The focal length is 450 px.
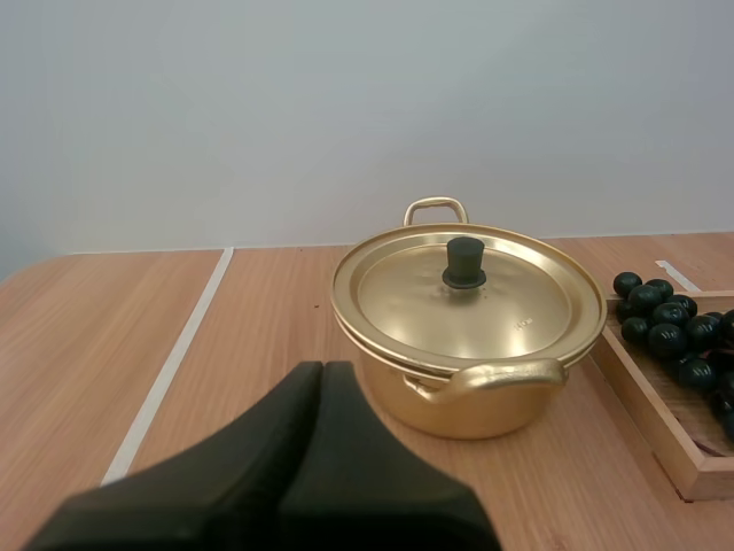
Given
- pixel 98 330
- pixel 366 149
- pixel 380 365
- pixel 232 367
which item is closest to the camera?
pixel 380 365

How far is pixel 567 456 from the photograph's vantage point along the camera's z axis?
0.261 meters

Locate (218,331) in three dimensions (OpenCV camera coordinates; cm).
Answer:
(-13.0, 4.7, 37.1)

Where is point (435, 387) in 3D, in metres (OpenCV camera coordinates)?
(0.032, 0.060, 0.235)

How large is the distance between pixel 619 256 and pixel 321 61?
35.6 cm

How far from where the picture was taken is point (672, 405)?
10.99 inches

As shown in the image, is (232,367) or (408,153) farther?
(408,153)

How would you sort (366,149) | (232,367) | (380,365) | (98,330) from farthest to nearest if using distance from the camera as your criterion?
(366,149) > (98,330) > (232,367) > (380,365)

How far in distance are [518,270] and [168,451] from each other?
0.252m

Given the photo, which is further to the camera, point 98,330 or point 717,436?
point 98,330

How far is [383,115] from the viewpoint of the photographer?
0.429 meters

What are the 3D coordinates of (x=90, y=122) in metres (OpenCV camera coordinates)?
(-0.273, -0.146, 0.423)

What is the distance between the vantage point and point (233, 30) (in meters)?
0.385

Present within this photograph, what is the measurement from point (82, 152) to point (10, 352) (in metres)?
0.203

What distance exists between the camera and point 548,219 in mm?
493

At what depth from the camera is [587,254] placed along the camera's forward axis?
1.537 feet

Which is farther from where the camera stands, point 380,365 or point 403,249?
point 403,249

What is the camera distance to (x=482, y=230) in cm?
35.2

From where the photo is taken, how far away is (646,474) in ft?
0.818

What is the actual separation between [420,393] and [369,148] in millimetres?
283

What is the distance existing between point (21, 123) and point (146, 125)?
0.117 meters

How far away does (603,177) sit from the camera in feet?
1.535

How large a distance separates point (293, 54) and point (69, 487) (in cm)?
36.4
